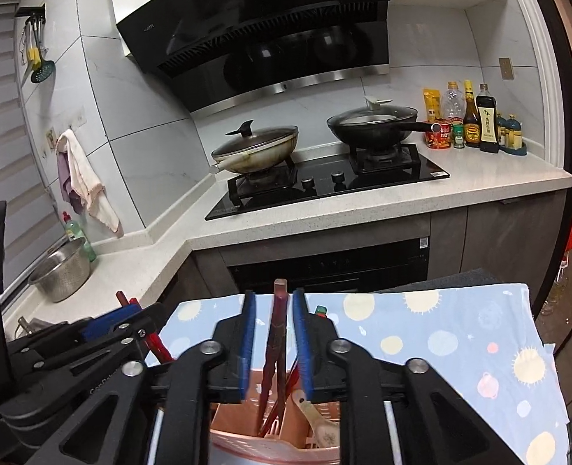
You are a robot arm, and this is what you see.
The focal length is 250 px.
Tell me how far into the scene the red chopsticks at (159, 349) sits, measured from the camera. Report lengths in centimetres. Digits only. 21.1
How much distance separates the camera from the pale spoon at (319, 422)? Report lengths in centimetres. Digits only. 20.8
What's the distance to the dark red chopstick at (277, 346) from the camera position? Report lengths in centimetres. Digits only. 15.2
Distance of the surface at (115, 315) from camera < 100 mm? no
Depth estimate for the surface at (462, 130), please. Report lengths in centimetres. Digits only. 79.7
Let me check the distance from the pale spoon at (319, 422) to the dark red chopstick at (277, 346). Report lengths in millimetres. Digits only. 141
